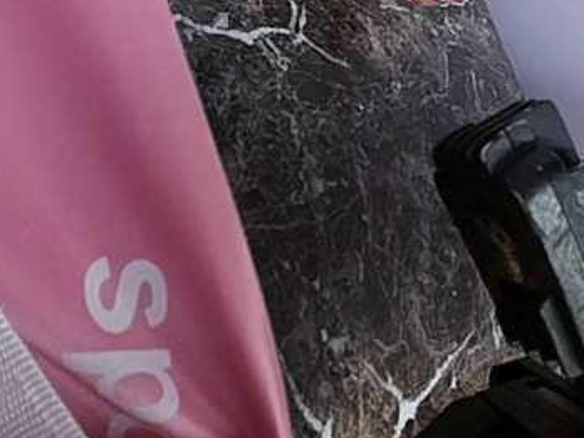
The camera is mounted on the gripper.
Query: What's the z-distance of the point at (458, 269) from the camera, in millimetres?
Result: 388 millimetres
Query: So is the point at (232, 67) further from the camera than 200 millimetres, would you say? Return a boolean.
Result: True
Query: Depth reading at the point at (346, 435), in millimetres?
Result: 265 millimetres
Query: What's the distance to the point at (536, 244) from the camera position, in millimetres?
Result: 101 millimetres
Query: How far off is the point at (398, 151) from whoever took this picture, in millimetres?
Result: 367 millimetres
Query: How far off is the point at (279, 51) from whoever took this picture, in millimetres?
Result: 304 millimetres
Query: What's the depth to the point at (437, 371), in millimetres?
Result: 337 millimetres
